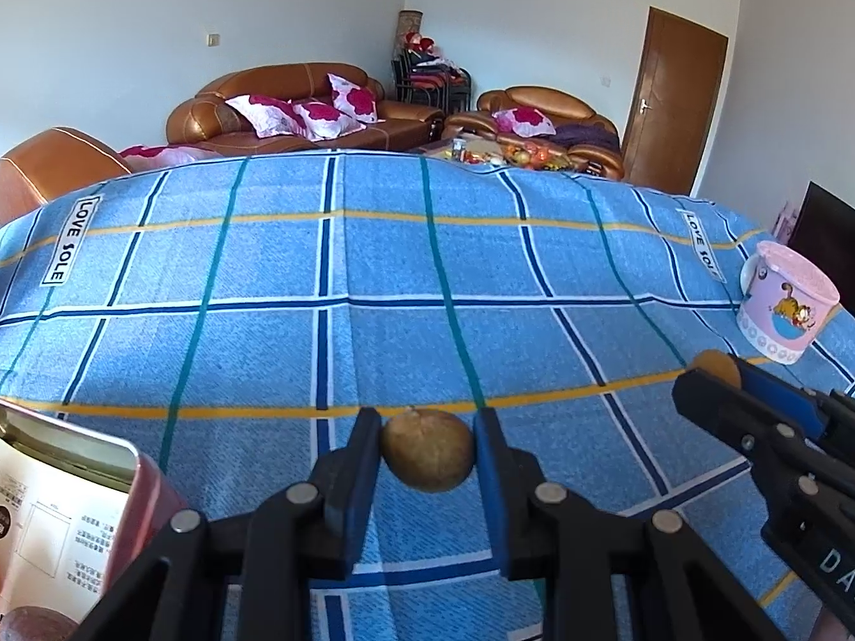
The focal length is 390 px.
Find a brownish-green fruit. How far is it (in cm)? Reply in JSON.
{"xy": [428, 447], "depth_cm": 10.7}
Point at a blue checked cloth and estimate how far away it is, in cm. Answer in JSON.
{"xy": [237, 303], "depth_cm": 21.8}
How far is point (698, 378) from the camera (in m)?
0.11
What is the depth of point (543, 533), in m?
0.07
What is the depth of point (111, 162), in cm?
69.5
